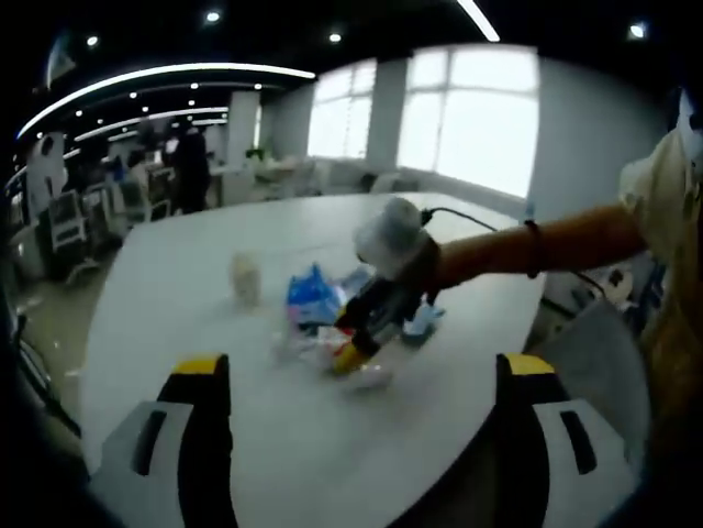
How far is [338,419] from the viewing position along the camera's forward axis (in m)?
0.227

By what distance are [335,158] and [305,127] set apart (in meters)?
1.305

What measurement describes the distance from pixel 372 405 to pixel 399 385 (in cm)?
5.0

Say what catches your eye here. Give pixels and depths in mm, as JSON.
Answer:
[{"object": "blue packet", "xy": [313, 298], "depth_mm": 354}, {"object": "cup", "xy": [246, 275], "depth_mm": 359}]

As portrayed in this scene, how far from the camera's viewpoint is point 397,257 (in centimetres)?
22.0

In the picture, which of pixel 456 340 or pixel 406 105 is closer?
pixel 456 340

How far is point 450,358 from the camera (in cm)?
33.1

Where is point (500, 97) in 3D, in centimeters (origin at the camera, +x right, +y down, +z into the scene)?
(146.2, -168.3, 168.7)

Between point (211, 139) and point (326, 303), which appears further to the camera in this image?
point (211, 139)

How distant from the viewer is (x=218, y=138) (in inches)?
171.71

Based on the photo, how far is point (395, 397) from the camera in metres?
0.263

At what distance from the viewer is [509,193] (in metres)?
1.974

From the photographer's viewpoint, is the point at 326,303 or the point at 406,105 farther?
the point at 406,105

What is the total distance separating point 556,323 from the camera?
1.523 m

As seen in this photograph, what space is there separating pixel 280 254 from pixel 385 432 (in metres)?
0.497

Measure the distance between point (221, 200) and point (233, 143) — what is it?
2.694 metres

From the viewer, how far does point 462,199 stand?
2.374m

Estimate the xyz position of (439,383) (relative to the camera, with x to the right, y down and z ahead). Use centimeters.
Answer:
(11.3, 17.9, 28.6)
